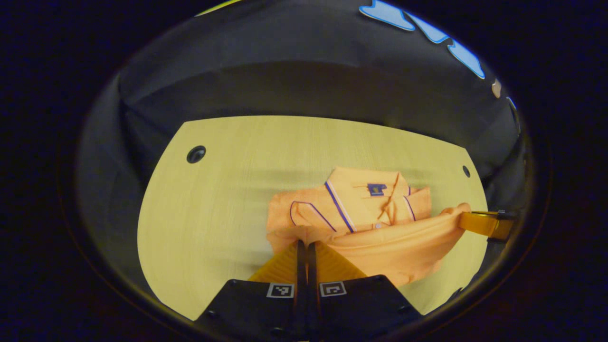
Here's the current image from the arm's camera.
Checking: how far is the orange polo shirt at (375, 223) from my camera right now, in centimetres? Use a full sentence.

Seen from the camera, the orange polo shirt at (375, 223) lies at a depth of 25.3 centimetres.

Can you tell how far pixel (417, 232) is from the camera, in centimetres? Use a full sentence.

In this image, the depth of pixel (417, 232) is roughly 20.8 centimetres.

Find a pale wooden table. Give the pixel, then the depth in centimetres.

(223, 199), 27.0 centimetres

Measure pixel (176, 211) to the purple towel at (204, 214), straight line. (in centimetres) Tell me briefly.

This photo doesn't show any purple towel.

